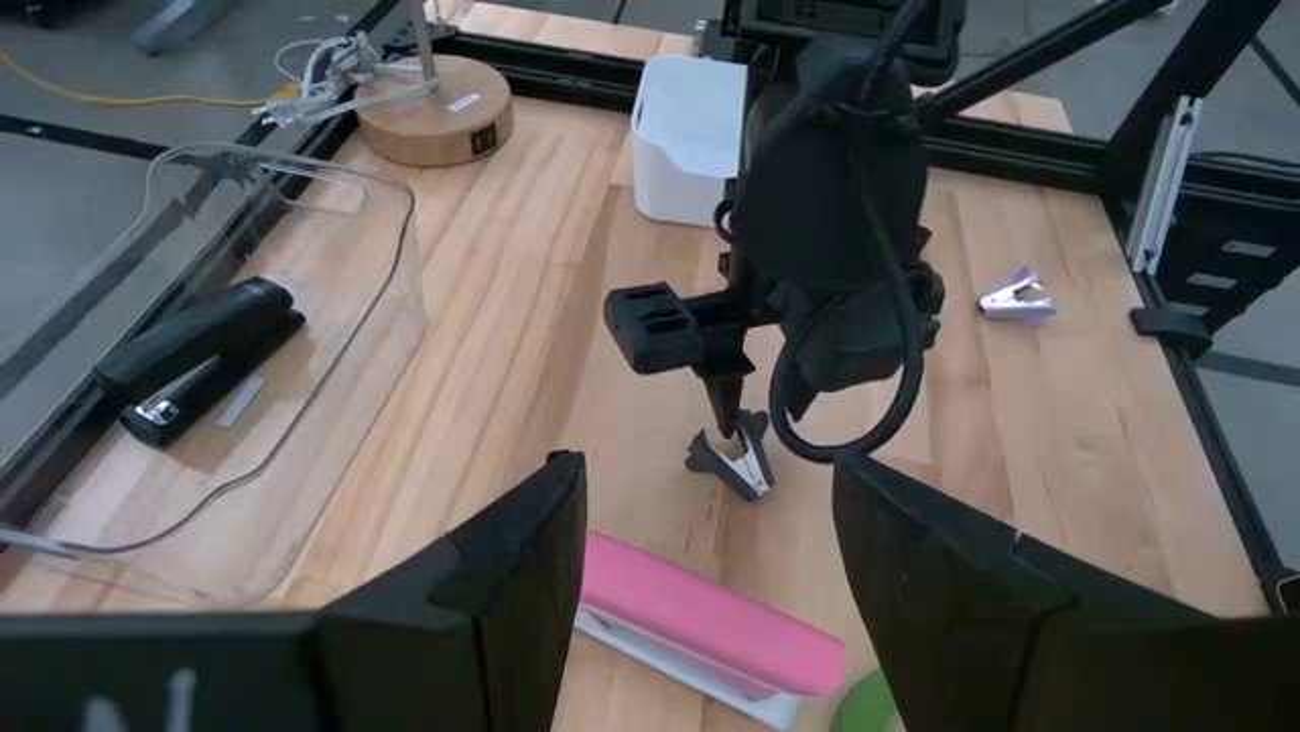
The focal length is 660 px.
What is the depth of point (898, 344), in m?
0.273
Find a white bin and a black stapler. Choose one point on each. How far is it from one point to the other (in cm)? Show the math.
White bin: at (687, 110), depth ~ 60.3 cm
Black stapler: at (210, 344), depth ~ 40.2 cm
Offset in the image plane ~ 37.7 cm
Depth offset = 60.3 - 40.2 = 20.1 cm
Distance = sqrt(offset in the image plane**2 + depth offset**2) = sqrt(37.7**2 + 20.1**2) = 42.7 cm
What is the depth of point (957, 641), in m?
0.071
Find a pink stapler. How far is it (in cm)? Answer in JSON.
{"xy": [687, 627], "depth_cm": 29.5}
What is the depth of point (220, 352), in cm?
41.5
